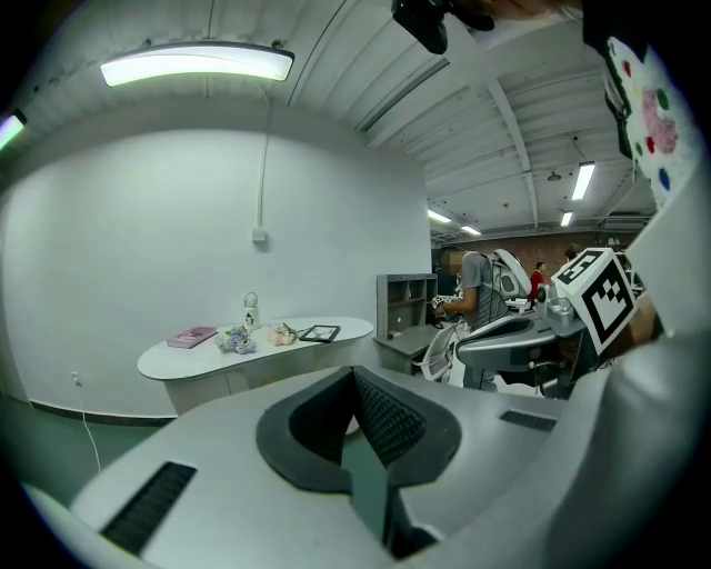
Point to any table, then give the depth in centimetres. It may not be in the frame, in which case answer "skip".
(260, 342), 69 cm

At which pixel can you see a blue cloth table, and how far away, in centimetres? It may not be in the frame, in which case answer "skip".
skip

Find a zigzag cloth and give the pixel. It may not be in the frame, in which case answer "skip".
skip

